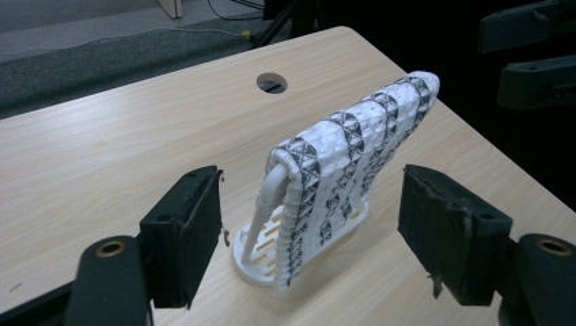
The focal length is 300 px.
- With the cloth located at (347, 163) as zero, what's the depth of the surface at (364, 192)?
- 11.7 cm
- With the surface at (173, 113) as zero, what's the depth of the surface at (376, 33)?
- 79.2 cm
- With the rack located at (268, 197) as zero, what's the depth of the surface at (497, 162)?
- 30.1 cm
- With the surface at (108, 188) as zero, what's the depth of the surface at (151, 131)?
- 5.3 cm
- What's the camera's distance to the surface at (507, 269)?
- 6.5 cm
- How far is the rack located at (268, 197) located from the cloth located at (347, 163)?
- 4.7 cm
